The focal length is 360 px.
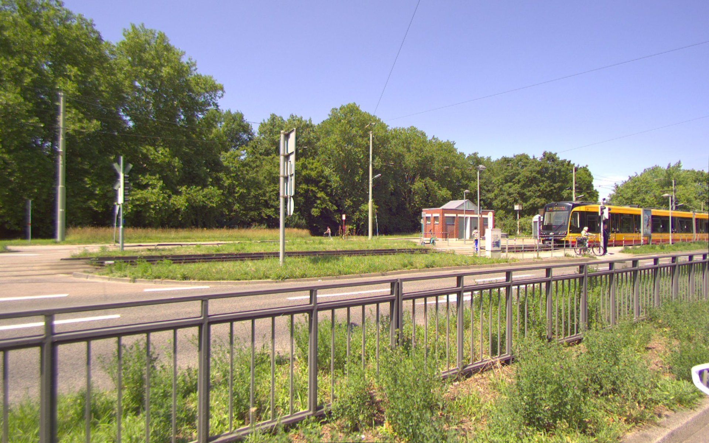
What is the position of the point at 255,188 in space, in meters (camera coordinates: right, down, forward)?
(-14.20, -4.73, 50.68)

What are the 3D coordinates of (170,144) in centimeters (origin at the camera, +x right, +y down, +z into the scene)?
(-2084, -850, 4054)

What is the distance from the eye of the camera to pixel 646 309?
519cm

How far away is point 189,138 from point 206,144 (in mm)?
2209

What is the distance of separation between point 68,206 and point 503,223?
51.8m

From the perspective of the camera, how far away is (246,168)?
206 ft

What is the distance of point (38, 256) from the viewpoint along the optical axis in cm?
1528

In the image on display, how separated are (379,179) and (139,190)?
132 ft

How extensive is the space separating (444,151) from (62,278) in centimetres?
7168

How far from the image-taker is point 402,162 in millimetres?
73593

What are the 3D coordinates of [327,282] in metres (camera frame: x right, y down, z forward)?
(-0.81, 1.55, 10.02)

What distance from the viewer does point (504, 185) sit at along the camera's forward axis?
224ft

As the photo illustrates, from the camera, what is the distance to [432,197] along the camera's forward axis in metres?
76.5

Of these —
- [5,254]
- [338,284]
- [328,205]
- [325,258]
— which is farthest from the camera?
[328,205]

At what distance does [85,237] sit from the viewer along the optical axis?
86.1 ft

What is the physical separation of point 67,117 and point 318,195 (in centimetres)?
3157

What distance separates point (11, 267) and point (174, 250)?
6738 mm

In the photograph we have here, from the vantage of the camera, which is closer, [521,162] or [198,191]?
[198,191]

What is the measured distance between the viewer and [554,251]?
20.6 metres

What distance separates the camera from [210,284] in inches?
377

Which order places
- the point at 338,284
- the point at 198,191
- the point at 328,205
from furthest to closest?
1. the point at 328,205
2. the point at 198,191
3. the point at 338,284

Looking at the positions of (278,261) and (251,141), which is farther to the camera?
(251,141)

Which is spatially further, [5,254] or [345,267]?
[5,254]
